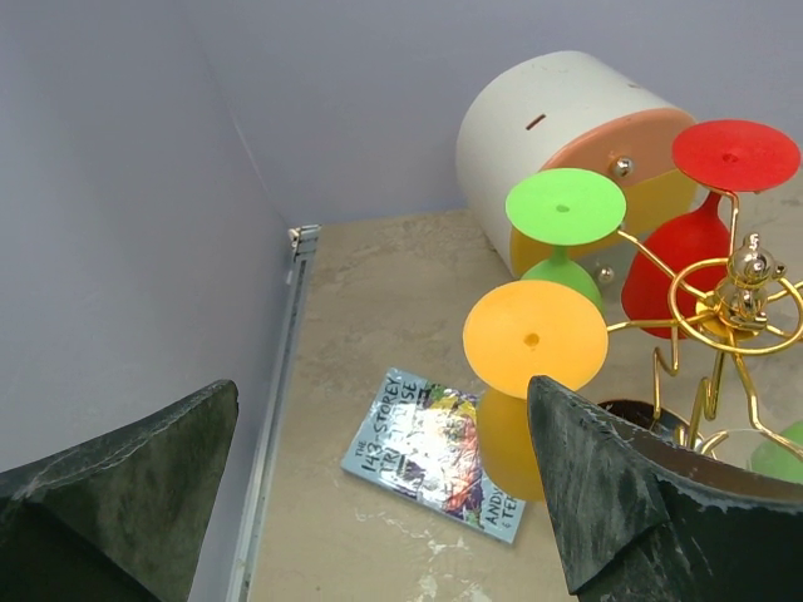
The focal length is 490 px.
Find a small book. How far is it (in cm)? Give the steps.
Pixel: (414, 445)
Edge pixels: (425, 505), (474, 396)
Size in pixels = sqrt((474 - 425)**2 + (505 - 396)**2) = 120 px
Real size ~ 12.9 cm
Distance = focal length * real size / size in pixels = 490 * 12.9 / 120 = 52.7 cm
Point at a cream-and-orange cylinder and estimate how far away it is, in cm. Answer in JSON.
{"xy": [558, 109], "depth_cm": 48.5}
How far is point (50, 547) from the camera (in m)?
0.069
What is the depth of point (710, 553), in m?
0.061
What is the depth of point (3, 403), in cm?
31.4
